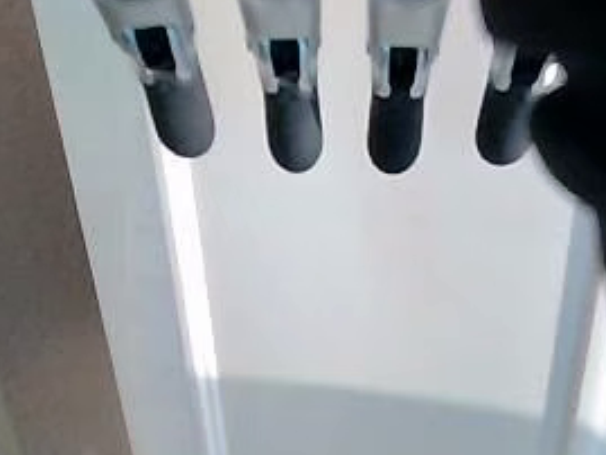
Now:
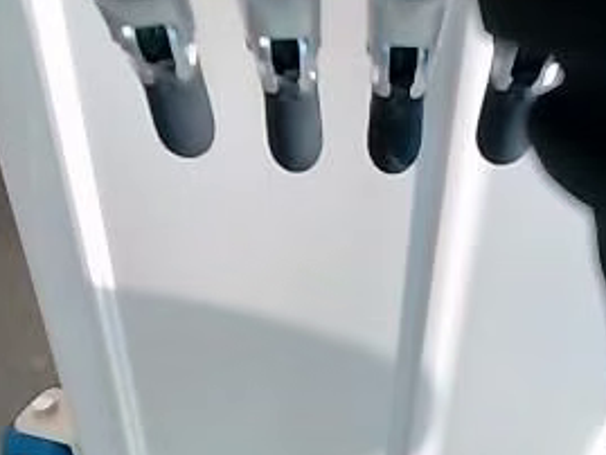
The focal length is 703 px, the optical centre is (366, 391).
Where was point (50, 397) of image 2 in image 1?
out of view
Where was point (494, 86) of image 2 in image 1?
on the gripper
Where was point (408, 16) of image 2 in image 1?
on the gripper
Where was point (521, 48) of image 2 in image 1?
on the gripper
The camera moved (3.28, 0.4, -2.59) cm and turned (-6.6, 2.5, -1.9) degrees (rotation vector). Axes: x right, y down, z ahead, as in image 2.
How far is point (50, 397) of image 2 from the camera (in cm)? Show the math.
In image 1: out of view, so can't triangulate
Depth ≈ 43.4 cm
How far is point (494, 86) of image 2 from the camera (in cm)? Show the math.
In image 1: it moves with the camera, so can't triangulate
Depth ≈ 15.7 cm
